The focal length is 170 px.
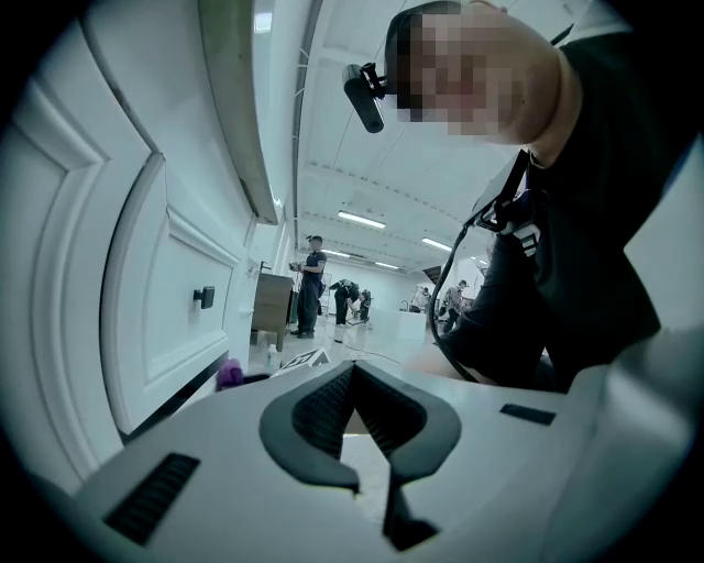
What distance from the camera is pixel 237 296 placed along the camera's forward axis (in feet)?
1.00

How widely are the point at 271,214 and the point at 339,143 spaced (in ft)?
9.34

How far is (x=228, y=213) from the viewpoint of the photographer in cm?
22.3

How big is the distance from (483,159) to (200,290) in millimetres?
3608

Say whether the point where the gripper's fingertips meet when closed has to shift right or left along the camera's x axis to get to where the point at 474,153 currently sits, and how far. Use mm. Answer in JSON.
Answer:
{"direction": "right", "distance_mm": 1955}

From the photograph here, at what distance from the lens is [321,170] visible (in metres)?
2.85

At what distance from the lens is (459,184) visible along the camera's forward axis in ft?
8.78

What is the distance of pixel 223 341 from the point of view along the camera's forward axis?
0.827ft

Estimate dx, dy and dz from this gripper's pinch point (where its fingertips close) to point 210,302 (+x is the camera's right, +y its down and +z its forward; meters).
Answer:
(-0.197, -0.024, 0.070)

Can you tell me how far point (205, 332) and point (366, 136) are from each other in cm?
304.8

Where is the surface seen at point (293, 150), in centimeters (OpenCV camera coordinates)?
(-98.8, -217.4, 223.9)

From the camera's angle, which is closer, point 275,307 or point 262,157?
point 262,157

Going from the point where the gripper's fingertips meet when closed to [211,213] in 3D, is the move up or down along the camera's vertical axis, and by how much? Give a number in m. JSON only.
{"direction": "up", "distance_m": 0.144}

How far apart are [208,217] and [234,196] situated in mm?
101

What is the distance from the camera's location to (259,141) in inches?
6.27

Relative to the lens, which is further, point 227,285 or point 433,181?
point 433,181

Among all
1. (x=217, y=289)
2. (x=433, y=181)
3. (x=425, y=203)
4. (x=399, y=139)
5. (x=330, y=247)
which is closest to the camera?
(x=217, y=289)

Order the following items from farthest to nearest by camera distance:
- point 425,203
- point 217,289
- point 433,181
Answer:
point 425,203
point 433,181
point 217,289

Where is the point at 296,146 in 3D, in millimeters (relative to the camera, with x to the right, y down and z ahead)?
(-916, -2188, 2186)

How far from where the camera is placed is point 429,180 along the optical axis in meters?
2.80

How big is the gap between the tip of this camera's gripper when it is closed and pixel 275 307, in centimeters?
163.0

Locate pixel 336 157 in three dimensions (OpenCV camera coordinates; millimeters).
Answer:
(-303, -2230, 2584)

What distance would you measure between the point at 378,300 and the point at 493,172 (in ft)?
13.56

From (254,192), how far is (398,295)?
498.2 cm

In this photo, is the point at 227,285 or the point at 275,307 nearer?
the point at 227,285

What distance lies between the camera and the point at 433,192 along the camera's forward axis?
309.2 centimetres

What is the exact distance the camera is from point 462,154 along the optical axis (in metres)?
2.02
